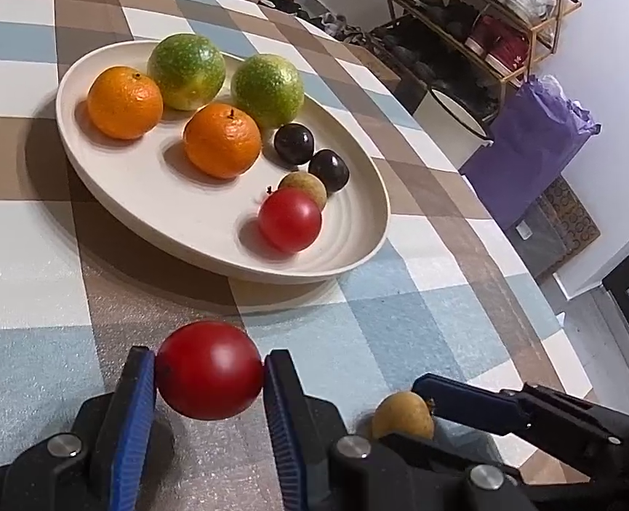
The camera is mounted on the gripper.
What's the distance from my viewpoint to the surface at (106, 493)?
2.5 inches
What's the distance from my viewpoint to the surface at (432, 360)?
11.7 inches
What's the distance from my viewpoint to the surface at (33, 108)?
9.6 inches
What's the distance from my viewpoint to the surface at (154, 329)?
7.9 inches
